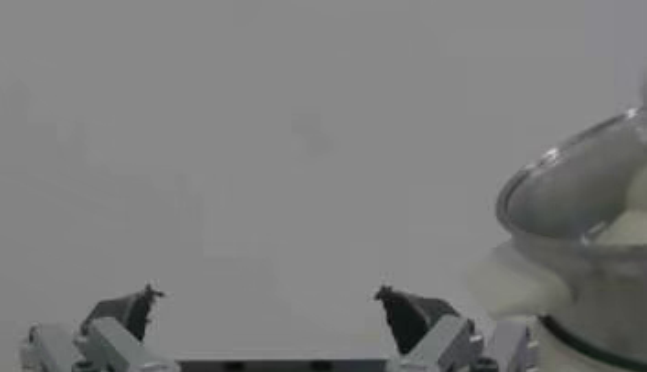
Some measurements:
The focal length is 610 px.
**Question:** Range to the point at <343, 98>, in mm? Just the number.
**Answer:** 596

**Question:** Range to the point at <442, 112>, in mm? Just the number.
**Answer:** 612

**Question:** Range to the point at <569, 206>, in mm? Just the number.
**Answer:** 477

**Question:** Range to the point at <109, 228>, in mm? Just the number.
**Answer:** 591

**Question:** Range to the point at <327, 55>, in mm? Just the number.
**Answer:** 587

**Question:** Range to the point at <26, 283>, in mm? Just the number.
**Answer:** 592

